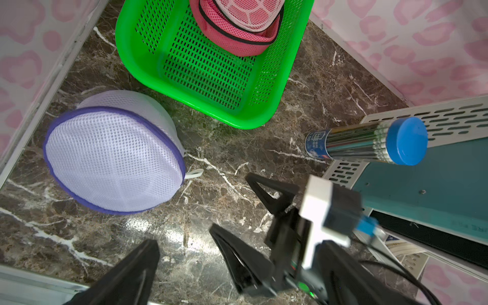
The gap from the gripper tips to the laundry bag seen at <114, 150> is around 0.197 metres.
